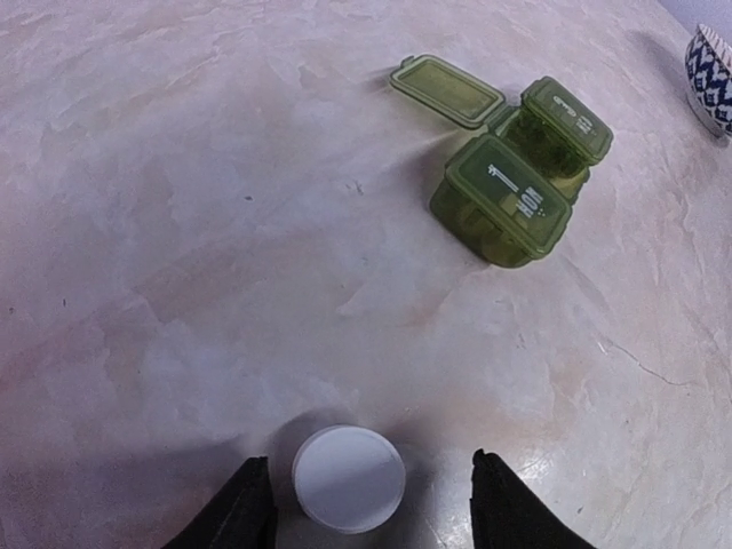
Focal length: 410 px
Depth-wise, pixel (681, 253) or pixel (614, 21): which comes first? Closer: pixel (681, 253)
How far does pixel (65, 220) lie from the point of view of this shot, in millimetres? Approximately 109 mm.
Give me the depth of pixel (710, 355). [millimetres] The depth is 148 mm.
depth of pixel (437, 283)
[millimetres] It's 129 mm away.
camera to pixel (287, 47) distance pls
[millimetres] Depth: 155 mm.
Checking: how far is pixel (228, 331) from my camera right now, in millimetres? 110 mm.
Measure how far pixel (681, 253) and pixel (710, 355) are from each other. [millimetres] The distance is about 55 mm.
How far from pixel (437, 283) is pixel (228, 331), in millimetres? My estimate is 67 mm.
